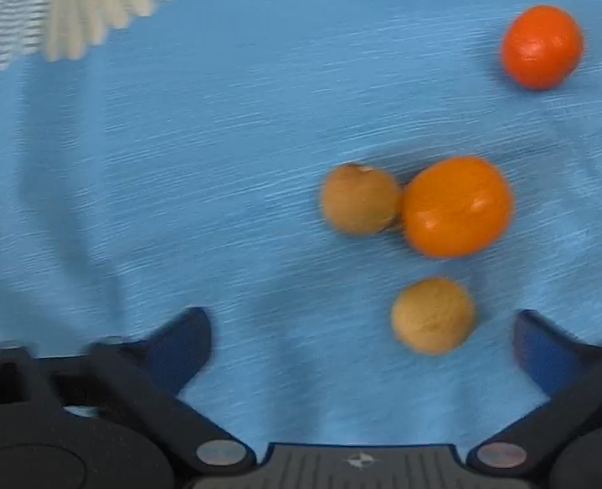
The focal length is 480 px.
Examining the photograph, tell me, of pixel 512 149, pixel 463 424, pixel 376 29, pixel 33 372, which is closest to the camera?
pixel 33 372

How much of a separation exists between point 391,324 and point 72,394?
10.6 centimetres

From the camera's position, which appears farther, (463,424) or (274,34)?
(274,34)

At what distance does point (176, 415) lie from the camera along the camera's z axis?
0.237 ft

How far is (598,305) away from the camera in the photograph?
0.152 metres

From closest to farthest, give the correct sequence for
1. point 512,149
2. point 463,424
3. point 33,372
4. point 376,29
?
point 33,372 → point 463,424 → point 512,149 → point 376,29

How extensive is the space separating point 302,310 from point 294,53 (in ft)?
0.361

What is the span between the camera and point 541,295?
156 millimetres

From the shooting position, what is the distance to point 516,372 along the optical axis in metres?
0.149

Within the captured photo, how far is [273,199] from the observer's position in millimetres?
177

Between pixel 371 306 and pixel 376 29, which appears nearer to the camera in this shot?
pixel 371 306

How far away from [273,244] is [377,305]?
0.043 meters

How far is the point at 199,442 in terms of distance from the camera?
6.5cm

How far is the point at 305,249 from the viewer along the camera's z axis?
0.170m

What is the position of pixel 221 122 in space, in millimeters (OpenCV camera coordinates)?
(-33, -49, 189)

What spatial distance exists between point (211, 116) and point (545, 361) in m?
0.153

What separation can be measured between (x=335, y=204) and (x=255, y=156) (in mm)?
42

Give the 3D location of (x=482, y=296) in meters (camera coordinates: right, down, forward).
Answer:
(0.063, 0.019, 0.158)

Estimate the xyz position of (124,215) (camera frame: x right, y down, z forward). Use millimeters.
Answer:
(-71, -10, 181)

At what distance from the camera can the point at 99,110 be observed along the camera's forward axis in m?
0.197

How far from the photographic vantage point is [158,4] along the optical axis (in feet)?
0.698

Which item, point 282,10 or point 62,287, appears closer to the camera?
point 62,287

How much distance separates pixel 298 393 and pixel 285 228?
0.058 meters
